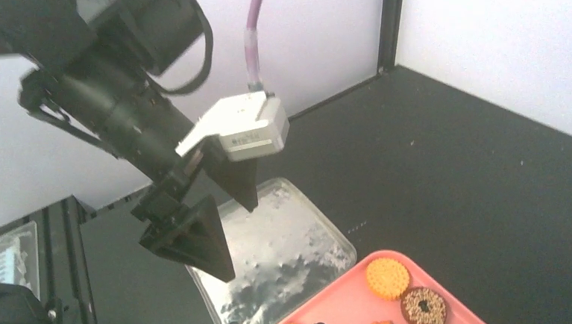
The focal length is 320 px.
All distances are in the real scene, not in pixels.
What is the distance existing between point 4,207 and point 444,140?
718 millimetres

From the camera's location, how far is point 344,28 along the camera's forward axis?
679 mm

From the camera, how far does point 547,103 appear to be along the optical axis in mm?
550

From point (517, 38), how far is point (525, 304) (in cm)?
42.5

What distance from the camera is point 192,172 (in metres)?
0.216

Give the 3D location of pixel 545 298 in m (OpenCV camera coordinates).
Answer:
(0.271, 0.143, 0.346)

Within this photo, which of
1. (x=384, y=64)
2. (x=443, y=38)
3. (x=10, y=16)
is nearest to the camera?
(x=10, y=16)

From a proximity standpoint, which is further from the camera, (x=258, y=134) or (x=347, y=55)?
(x=347, y=55)

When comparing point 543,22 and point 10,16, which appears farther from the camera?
point 543,22

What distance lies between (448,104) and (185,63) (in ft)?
1.591

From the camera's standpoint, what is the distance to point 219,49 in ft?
1.806

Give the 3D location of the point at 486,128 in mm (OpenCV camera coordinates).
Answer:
(337, -56, 554)

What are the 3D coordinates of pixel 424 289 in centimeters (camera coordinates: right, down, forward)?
(14.6, 13.5, 34.6)

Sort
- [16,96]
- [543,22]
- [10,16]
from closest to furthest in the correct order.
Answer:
[10,16] < [16,96] < [543,22]

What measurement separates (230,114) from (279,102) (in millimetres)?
35

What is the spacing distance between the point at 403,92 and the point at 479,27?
167 mm

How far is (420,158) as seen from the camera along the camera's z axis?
1.699ft

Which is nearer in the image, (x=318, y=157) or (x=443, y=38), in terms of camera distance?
(x=318, y=157)

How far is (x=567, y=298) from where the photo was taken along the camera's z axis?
34.5 centimetres

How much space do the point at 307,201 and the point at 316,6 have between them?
38.1cm

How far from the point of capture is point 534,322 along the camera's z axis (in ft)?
1.085

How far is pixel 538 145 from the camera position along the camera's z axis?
512 millimetres

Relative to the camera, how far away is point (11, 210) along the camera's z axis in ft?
1.624
